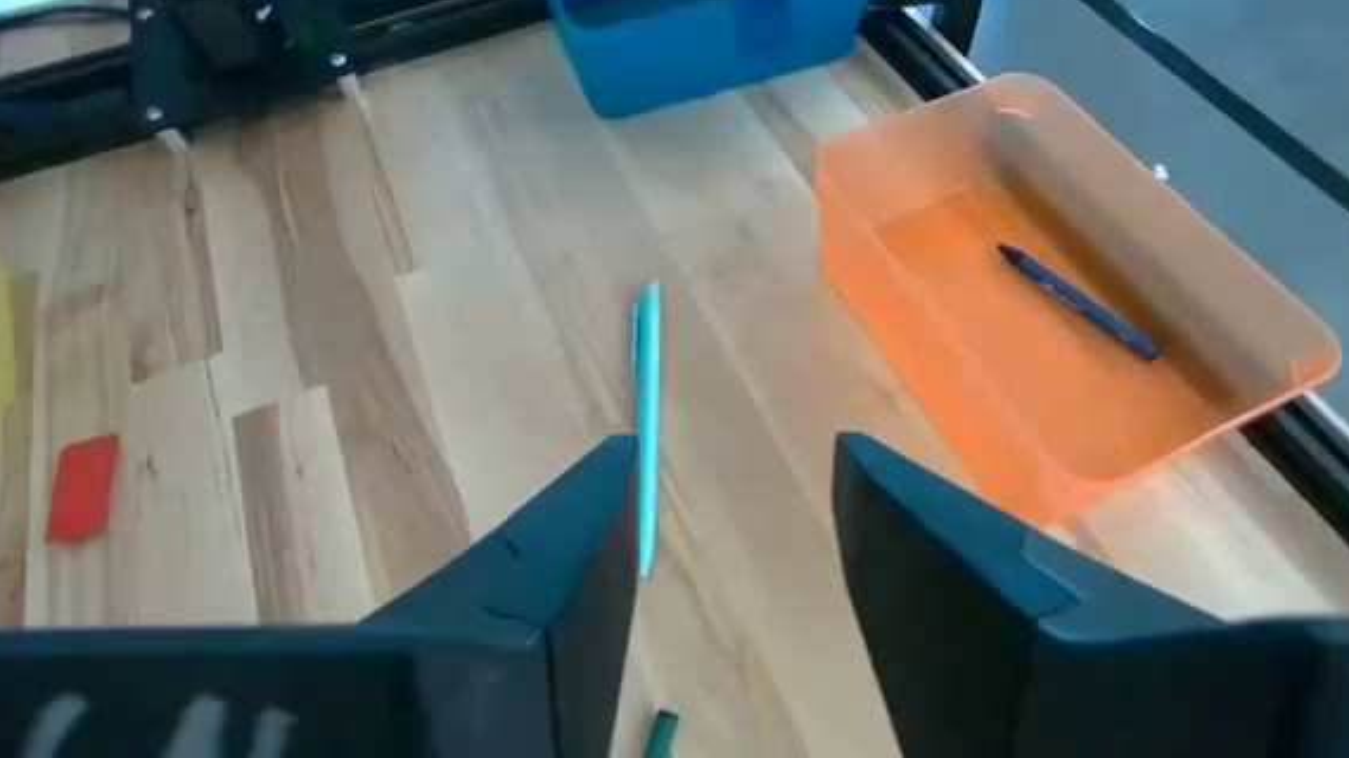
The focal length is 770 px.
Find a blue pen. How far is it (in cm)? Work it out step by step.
Pixel: (1075, 299)
Endpoints: (998, 245), (1158, 356)
Span in pixels = √((1158 - 998)² + (356 - 245)²) = 195 px
Real span ≈ 8.9 cm
Depth = focal length × real span / span in pixels = 770 × 8.9 / 195 = 35.1 cm
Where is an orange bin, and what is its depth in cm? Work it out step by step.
Pixel: (1063, 344)
Endpoints: (922, 105), (1180, 454)
Span in pixels = √((1180 - 922)² + (454 - 105)²) = 434 px
Real span ≈ 19.3 cm
Depth = focal length × real span / span in pixels = 770 × 19.3 / 434 = 34.2 cm
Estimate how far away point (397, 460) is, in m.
0.341
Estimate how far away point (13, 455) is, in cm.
35.0
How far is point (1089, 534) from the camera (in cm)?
31.3
